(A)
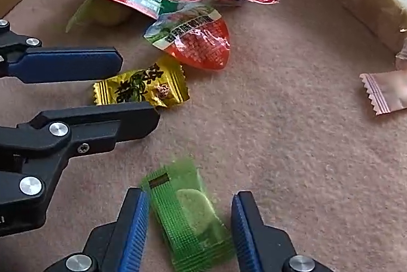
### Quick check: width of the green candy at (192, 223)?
That'd be about 2.2 centimeters.

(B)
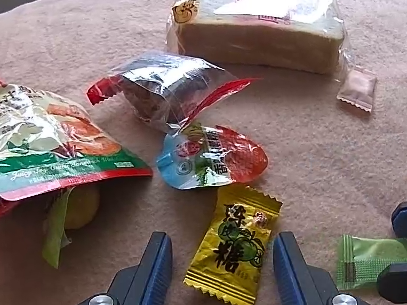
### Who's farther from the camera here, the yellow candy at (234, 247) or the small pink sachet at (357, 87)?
The small pink sachet is further away.

